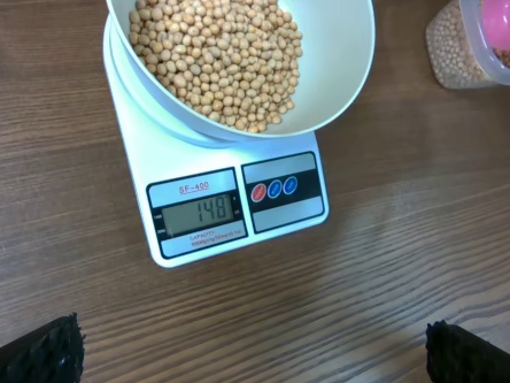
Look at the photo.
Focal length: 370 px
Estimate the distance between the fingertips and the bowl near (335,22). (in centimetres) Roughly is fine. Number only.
25
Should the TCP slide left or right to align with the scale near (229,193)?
left
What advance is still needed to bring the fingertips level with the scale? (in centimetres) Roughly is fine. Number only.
19
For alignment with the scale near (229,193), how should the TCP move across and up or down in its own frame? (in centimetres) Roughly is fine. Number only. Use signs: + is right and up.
-3, -4
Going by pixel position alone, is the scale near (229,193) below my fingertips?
no
